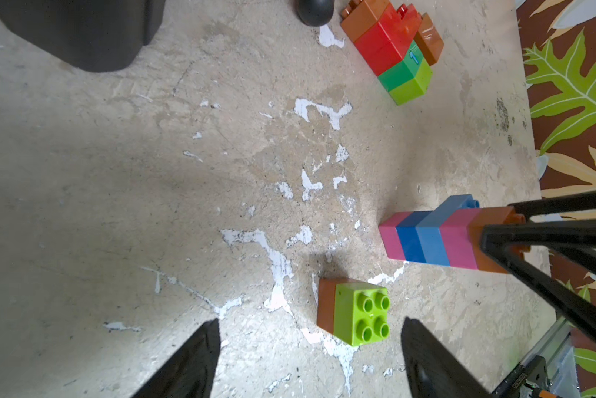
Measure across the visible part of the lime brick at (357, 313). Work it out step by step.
Real size: about 3.6 cm
Opposite edges: (334, 313), (387, 314)
Size in the image = sqrt((387 - 334)^2 + (314 - 313)^2) = 53 px
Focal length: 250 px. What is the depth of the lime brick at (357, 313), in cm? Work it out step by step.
Depth = focal length * real size / size in the image = 250 * 3.6 / 53 = 17.0 cm
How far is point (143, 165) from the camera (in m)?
0.13
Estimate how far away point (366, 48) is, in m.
0.23
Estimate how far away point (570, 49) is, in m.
0.53
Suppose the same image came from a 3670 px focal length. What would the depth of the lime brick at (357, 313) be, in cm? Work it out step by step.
Depth = focal length * real size / size in the image = 3670 * 3.6 / 53 = 249.3 cm
